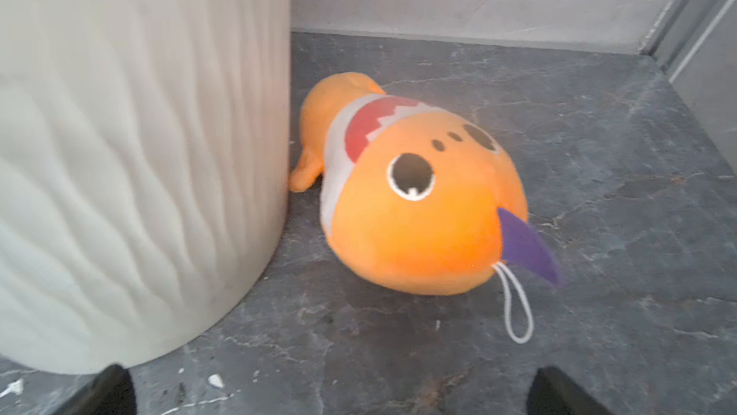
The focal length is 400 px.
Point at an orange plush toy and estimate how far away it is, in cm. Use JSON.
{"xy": [420, 215], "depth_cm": 19.6}
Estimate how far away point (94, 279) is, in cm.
15.6
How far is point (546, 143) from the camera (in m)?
0.353
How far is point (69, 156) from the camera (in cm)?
11.4
